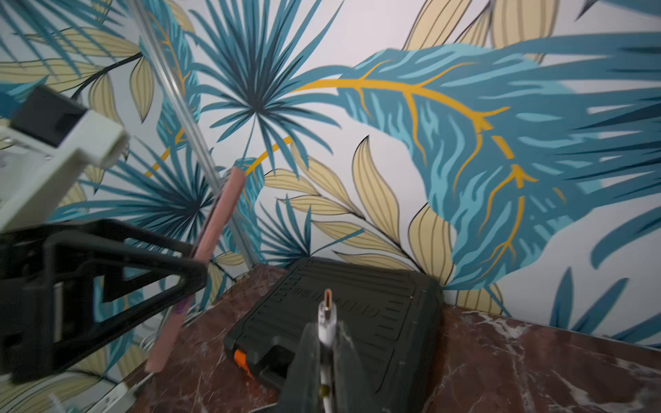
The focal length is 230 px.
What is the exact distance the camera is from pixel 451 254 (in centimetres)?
44.5

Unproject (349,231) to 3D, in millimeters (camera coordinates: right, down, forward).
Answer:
(61, 63, 567)

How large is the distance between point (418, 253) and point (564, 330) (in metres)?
0.234

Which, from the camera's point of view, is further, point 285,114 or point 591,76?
point 285,114

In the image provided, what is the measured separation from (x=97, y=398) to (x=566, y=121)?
3.459 ft

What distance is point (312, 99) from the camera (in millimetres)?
487

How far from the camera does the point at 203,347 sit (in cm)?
57.1

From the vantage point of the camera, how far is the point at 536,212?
1.141 feet

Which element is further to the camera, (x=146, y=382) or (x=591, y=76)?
(x=146, y=382)

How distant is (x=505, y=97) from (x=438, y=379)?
1.305 ft

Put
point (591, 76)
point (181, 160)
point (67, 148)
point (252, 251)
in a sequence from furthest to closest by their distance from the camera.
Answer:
point (252, 251), point (181, 160), point (591, 76), point (67, 148)

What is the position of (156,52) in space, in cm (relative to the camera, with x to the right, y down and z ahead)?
(-49.1, -40.9, 67.3)

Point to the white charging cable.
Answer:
[326, 332]

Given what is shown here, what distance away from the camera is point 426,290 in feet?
1.355

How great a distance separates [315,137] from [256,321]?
0.387 metres

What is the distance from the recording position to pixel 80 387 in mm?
544

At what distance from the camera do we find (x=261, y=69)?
0.528 m

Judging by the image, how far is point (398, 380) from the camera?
0.300 meters
